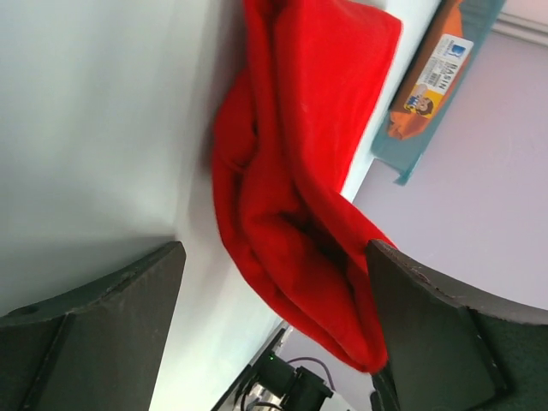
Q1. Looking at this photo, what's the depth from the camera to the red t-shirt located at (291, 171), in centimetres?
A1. Maybe 13.1 cm.

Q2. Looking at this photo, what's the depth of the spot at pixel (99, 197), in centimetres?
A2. Maybe 9.8 cm.

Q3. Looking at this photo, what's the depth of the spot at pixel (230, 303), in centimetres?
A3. Maybe 28.1 cm.

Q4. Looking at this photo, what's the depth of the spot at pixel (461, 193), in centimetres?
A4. Maybe 75.6 cm.

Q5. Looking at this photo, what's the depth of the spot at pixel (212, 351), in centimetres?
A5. Maybe 30.8 cm.

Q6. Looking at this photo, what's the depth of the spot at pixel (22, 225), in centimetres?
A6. Maybe 8.0 cm.

